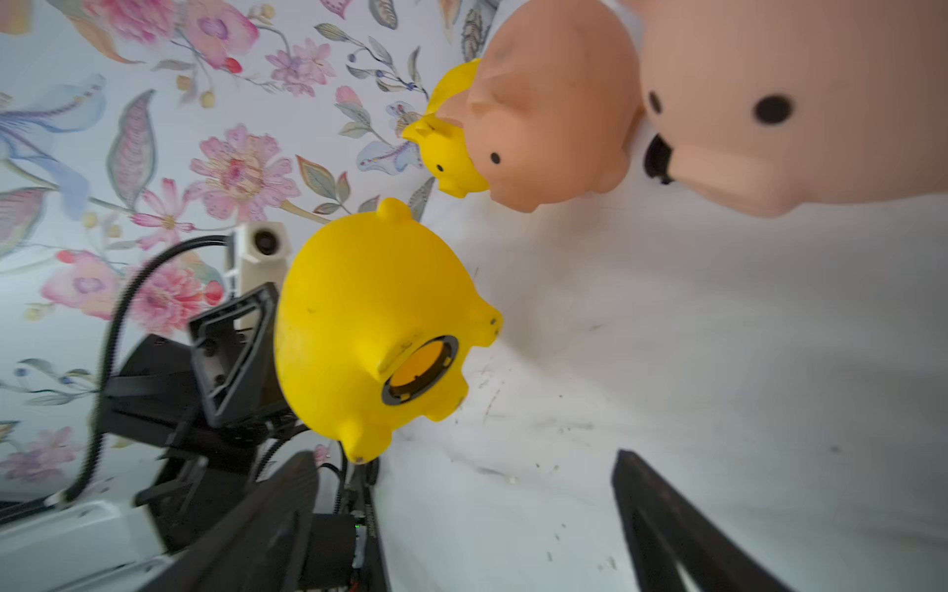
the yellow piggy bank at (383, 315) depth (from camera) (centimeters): 12.8
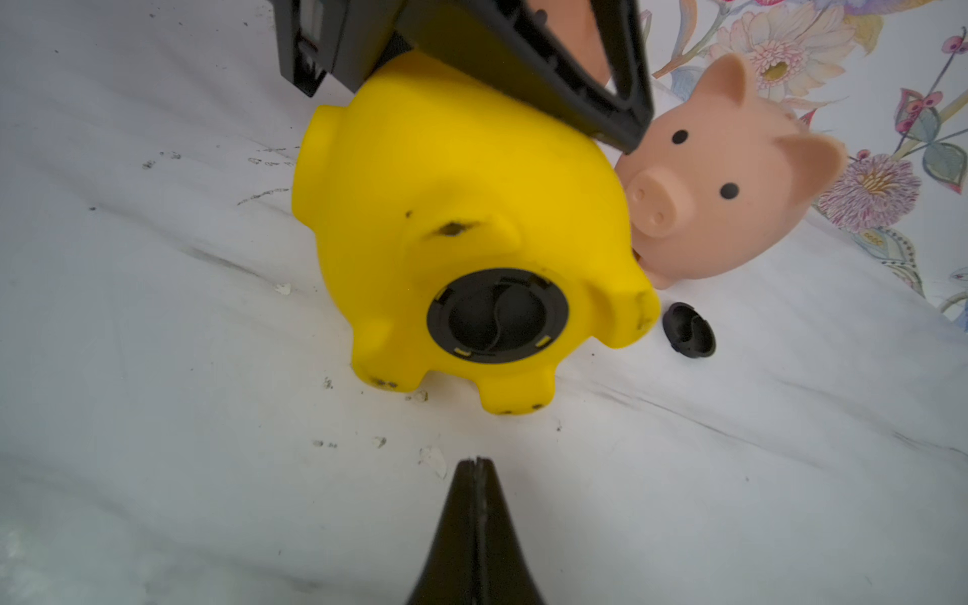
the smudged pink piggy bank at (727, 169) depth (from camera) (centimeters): 17.1
